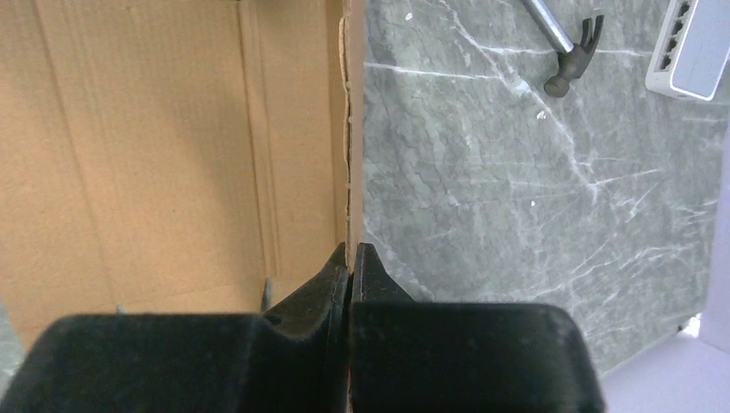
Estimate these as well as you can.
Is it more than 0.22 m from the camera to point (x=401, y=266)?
Yes

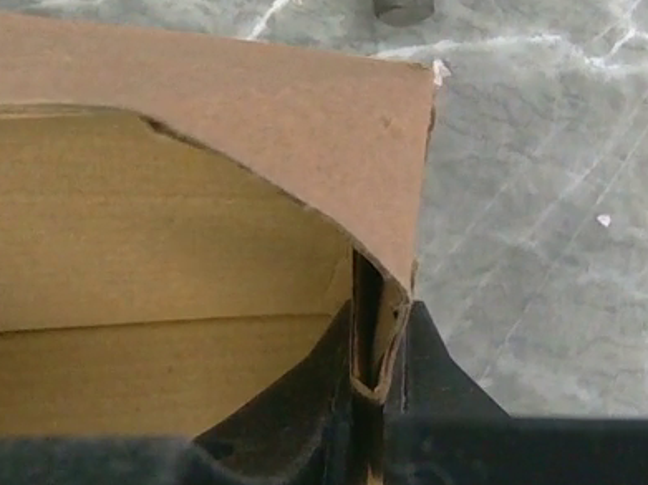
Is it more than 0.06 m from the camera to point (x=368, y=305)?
Yes

